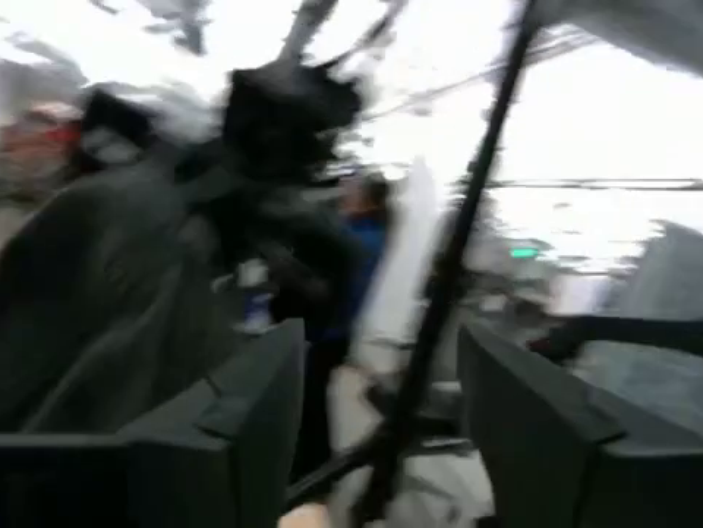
the hat at (90, 307) observed depth (mm): 182
sideways move to the hat at (90, 307) (mm): left 107
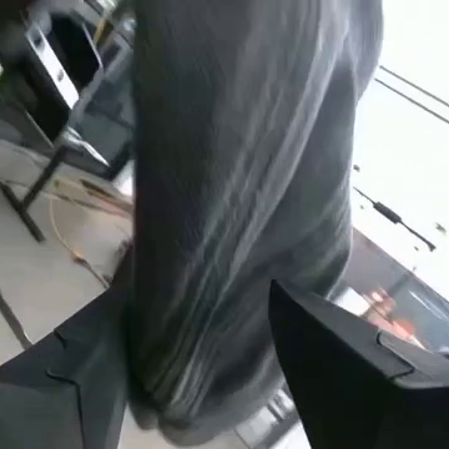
the grey hat at (245, 187) observed depth (mm): 91
sideways move to the grey hat at (245, 187) (mm): right 6
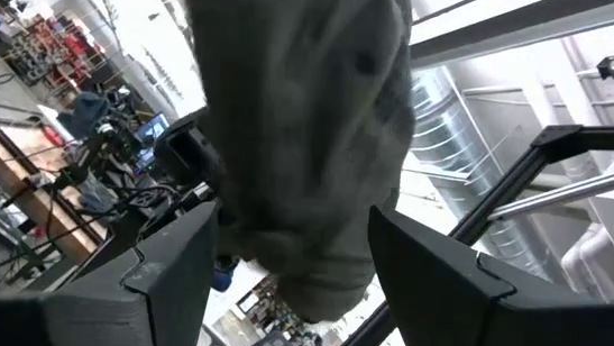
the grey hat at (312, 123) observed depth (mm): 119
sideways move to the grey hat at (312, 123) (mm): right 8
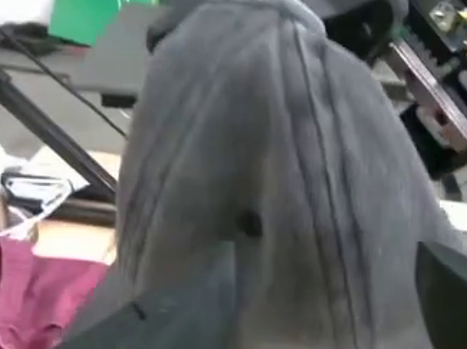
the hat at (267, 179) observed depth (mm): 113
sideways move to the hat at (267, 179) (mm): left 16
